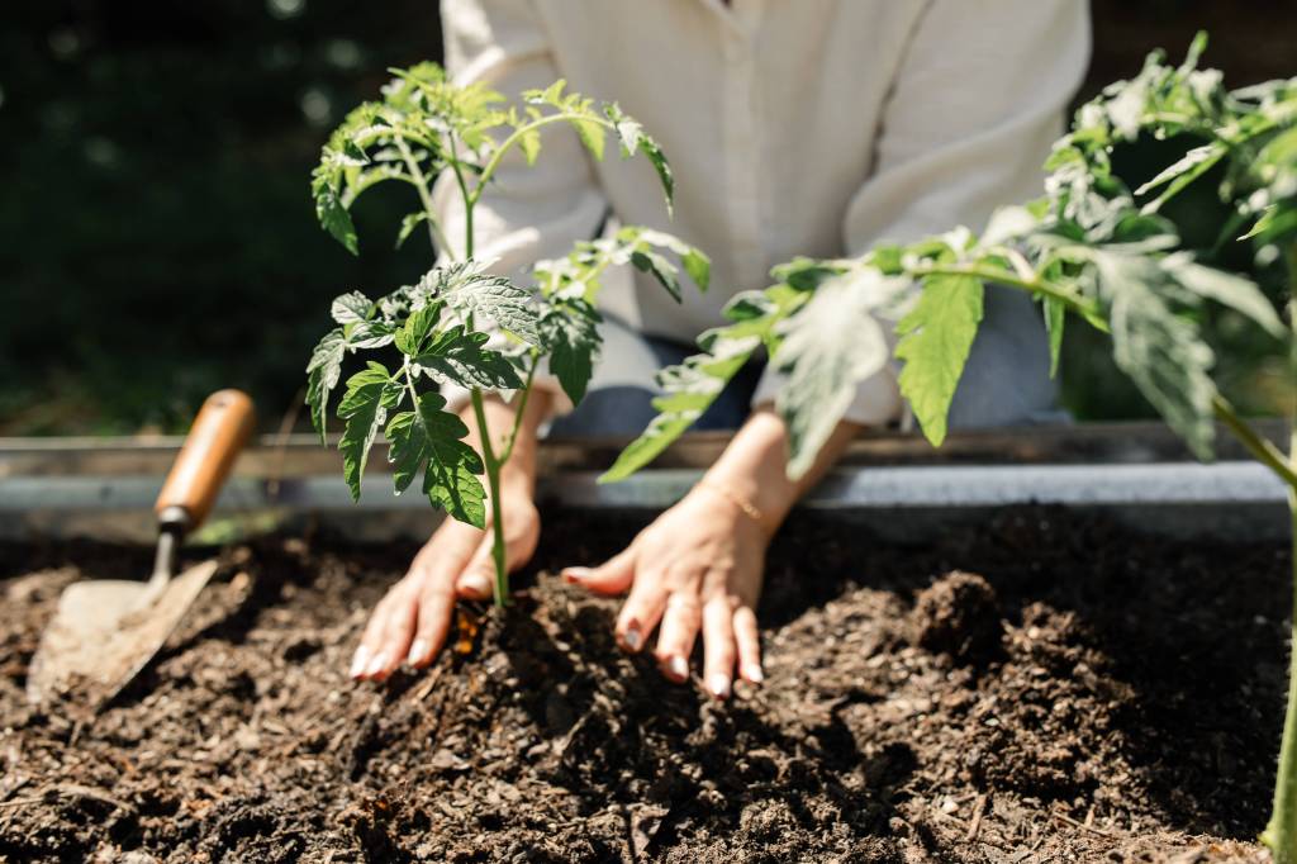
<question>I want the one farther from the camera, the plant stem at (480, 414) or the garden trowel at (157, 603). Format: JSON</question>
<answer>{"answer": "garden trowel"}</answer>
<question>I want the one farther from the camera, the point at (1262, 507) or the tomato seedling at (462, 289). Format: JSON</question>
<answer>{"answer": "point at (1262, 507)"}</answer>
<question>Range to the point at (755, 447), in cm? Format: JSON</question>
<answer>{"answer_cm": 140.6}</answer>
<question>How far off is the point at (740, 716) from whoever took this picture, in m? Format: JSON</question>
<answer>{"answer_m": 1.227}</answer>
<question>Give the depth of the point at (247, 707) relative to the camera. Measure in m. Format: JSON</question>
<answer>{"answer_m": 1.304}</answer>
